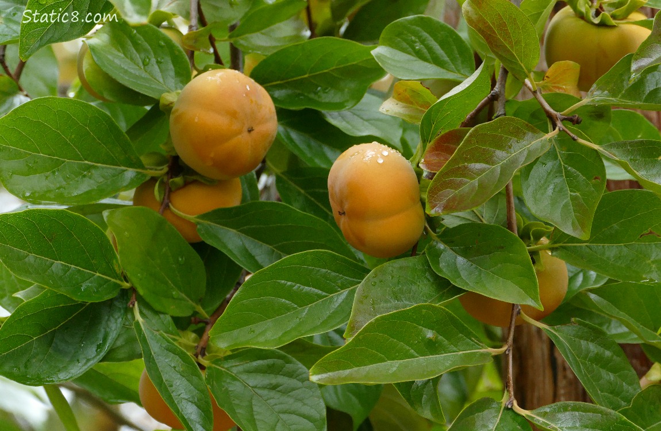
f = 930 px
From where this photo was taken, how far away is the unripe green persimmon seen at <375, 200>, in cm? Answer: The unripe green persimmon seen at <375, 200> sits about 51.5 cm away.
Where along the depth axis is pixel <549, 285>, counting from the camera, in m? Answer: Looks like 0.570 m.
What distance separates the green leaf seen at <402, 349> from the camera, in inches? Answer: It's about 18.9 in away.
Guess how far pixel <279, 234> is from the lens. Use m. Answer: Roughly 0.616 m from the viewpoint.
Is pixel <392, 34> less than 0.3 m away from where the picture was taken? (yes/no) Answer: no
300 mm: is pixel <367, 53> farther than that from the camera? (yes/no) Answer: yes
